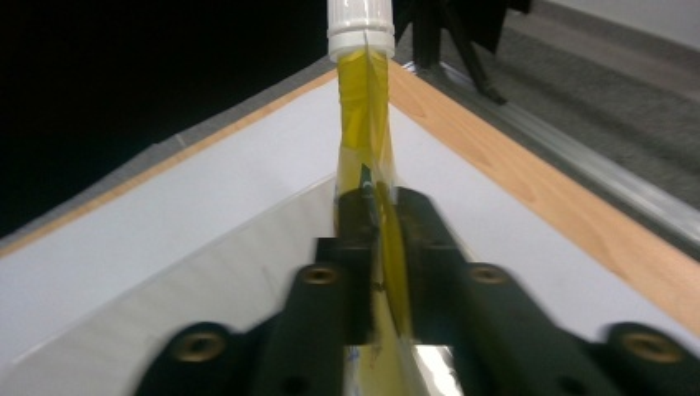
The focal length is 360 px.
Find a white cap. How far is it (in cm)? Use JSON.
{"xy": [360, 20], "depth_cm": 9.1}
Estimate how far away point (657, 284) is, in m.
0.252
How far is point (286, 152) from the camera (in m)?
0.364
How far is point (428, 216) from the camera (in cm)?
9.1
